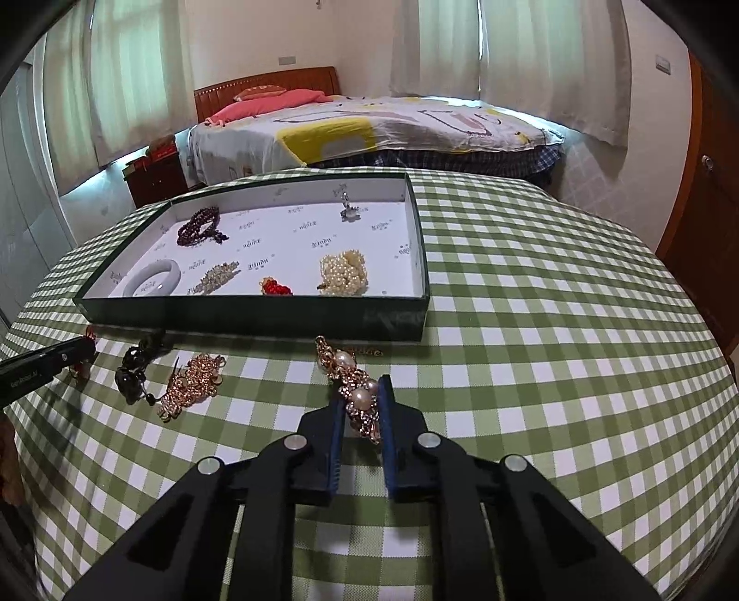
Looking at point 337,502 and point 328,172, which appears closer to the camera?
point 337,502

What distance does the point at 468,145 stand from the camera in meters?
0.706

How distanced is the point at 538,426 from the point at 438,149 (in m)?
0.756

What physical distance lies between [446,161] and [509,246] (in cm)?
60.6

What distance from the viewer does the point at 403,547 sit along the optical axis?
0.289 feet

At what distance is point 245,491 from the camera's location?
0.202ft

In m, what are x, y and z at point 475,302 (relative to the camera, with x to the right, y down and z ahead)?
(0.081, -0.011, 0.188)

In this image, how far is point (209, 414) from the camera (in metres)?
0.136

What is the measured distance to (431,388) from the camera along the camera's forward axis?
0.471 ft

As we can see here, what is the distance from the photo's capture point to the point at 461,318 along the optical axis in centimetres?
17.8

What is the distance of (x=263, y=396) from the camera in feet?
0.477

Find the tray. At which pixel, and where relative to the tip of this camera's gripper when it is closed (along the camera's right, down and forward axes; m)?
[259, 319], offset (-0.061, -0.035, 0.033)

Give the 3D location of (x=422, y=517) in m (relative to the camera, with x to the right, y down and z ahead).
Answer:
(0.027, 0.086, 0.097)

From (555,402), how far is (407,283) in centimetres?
12.9

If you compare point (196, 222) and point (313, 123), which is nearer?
point (196, 222)

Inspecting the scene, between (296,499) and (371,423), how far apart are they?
0.054 m

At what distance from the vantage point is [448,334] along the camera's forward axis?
0.169 meters

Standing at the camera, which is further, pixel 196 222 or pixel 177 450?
pixel 196 222
